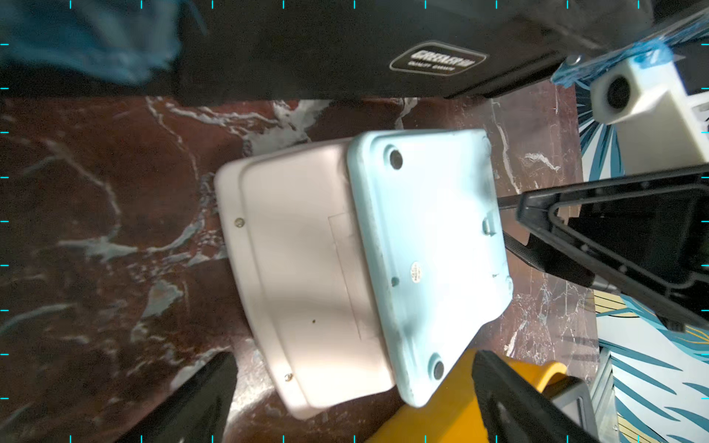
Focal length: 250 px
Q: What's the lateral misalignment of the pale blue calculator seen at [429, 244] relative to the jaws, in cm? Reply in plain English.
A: Seen from the wrist camera, the pale blue calculator seen at [429, 244] is offset from the fingertips by 3.7 centimeters to the right.
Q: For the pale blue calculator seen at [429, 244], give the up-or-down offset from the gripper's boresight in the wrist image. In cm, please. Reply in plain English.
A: To bring the jaws onto the pale blue calculator seen at [429, 244] vertically in the wrist view, the gripper should travel 2.4 centimeters up.
